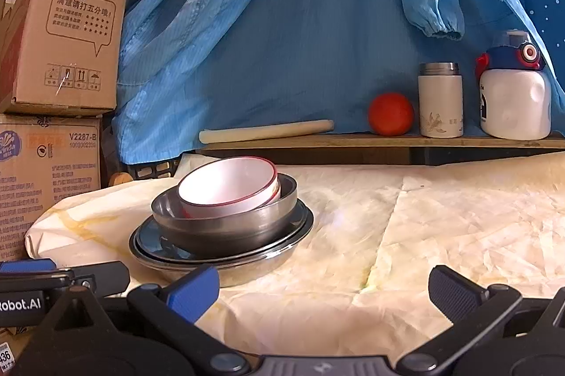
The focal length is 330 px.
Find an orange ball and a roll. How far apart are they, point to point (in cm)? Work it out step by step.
Orange ball: pixel (391, 113), depth ≈ 48.1 cm
Roll: pixel (267, 130), depth ≈ 55.3 cm
Gap across the image ≈ 19.8 cm
Depth gap = 55.3 - 48.1 = 7.2 cm
Straight-line distance = √(gap across the image² + depth gap²) = √(19.8² + 7.2²) = 21.1 cm
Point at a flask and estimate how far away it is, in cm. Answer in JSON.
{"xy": [440, 99], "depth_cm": 44.0}
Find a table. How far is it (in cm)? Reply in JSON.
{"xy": [497, 217], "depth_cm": 31.9}
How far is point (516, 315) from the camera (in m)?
0.075
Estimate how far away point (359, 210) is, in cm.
37.8
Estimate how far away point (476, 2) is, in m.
0.445
